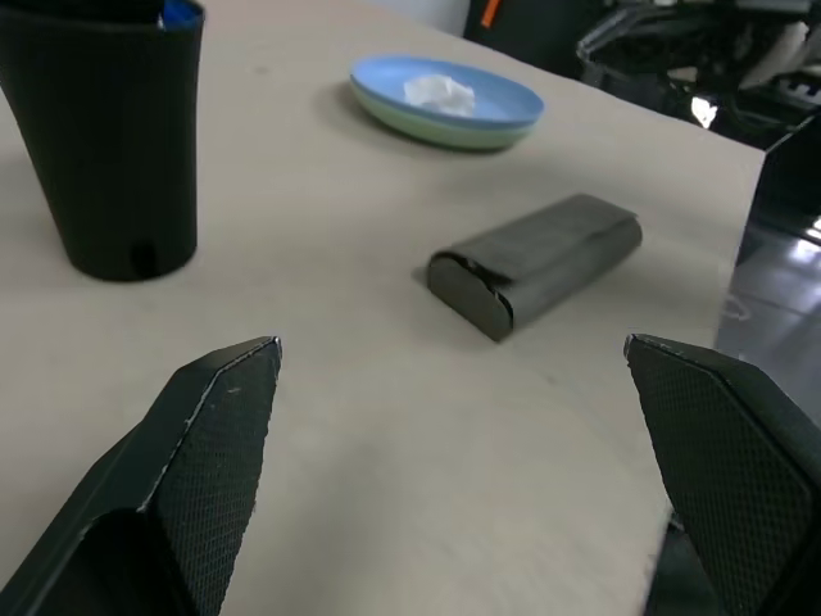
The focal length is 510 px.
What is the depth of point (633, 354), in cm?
10.0
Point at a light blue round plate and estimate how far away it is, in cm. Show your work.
Position in the image: (504, 103)
Edge pixels: (353, 69), (540, 115)
Apparent size = sqrt((540 - 353)^2 + (115 - 69)^2) = 193 px
Real size: about 17.2 cm
Distance from the camera = focal length * real size / apparent size = 510 * 17.2 / 193 = 45.5 cm
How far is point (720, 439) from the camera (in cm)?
7.1
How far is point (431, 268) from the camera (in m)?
0.259
